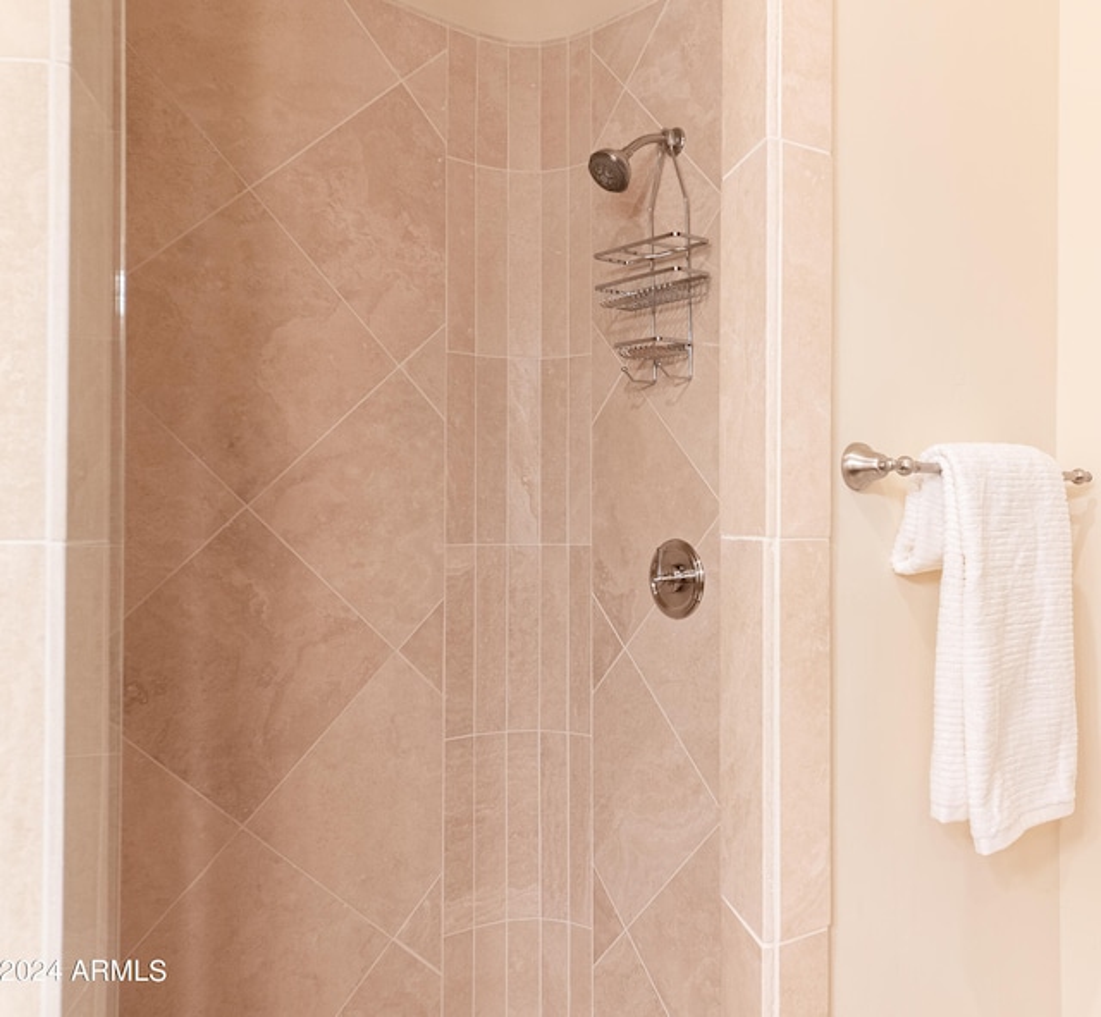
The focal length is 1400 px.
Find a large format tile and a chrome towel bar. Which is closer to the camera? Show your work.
Large format tile: pixel (245, 346), depth ≈ 286.2 cm
Chrome towel bar: pixel (883, 465), depth ≈ 221.3 cm
Comparison: 221.3 < 286.2
Closer to the camera: chrome towel bar
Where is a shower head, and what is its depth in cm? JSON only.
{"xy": [621, 159], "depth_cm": 291.9}
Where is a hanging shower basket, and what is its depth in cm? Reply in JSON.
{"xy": [658, 288], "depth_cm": 297.6}
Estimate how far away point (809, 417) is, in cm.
220.1
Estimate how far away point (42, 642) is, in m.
1.747
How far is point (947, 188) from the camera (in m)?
2.345
